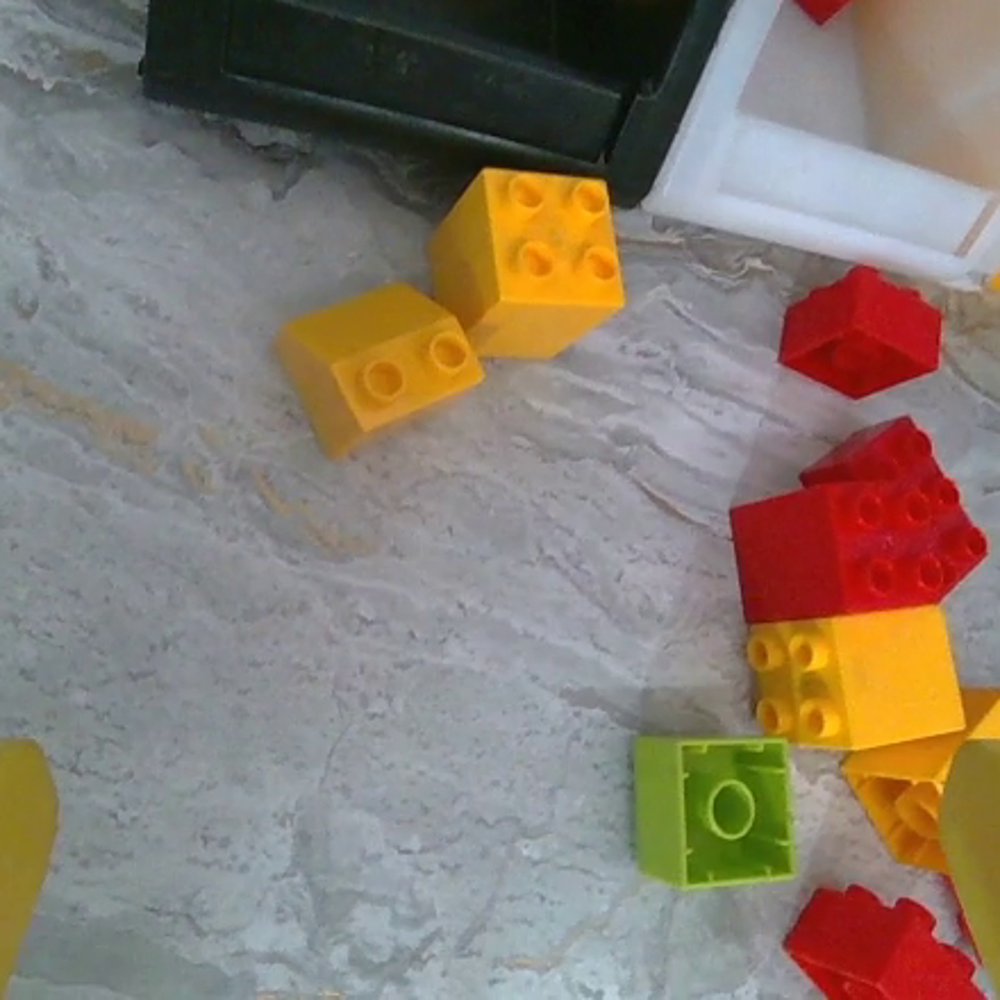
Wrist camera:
vertically in the picture, does the lime green lego at column 712, row 796 go down or up to reach the white bin at column 898, row 137?
up

When the white bin at column 898, row 137 is moved to the black bin at column 348, row 21, does it go right or left in the photo?
left

To bring the white bin at column 898, row 137 to the lime green lego at column 712, row 796, is the motion to the right or to the left in the image?
left

The red lego at column 864, row 335 stays where it is. Does the lime green lego at column 712, row 796 need to be moved left or right to reach it?
right

Considering only the image's vertical axis, to reach the black bin at column 348, row 21, which way does the lime green lego at column 712, row 796 need to move?
up

To get to the white bin at column 898, row 137, does the red lego at column 864, row 335 need to travel up or down in the frame?
up

Estimate the width of the red lego at column 864, row 335: is it above 8 centimeters?
nope

I need to know whether the lime green lego at column 712, row 796 is narrow enough for fingers that open to 8 centimeters. Is it?
yep

